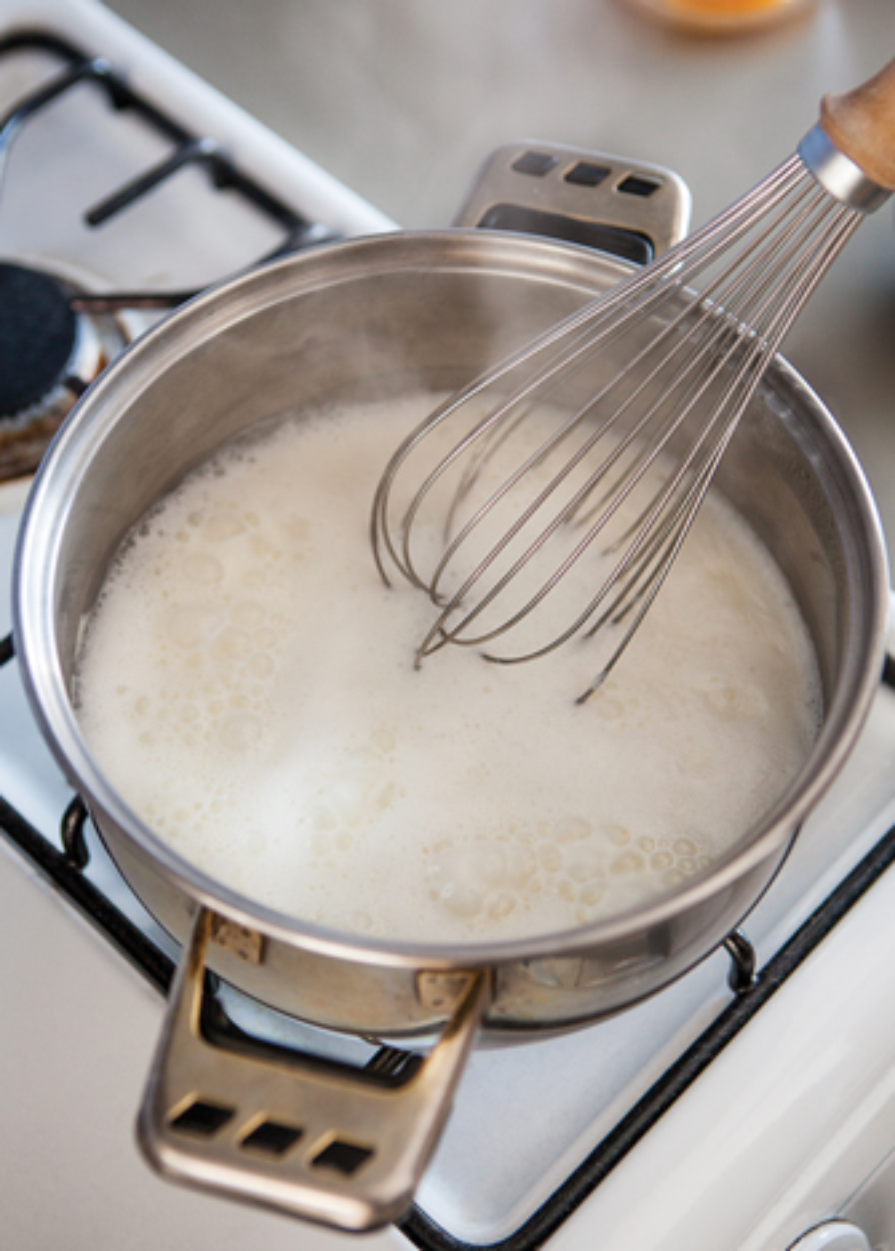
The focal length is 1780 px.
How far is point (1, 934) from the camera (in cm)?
46.3
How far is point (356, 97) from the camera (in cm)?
64.7
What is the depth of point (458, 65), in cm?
65.4
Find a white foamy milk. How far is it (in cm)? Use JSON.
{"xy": [436, 749], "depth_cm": 46.9}
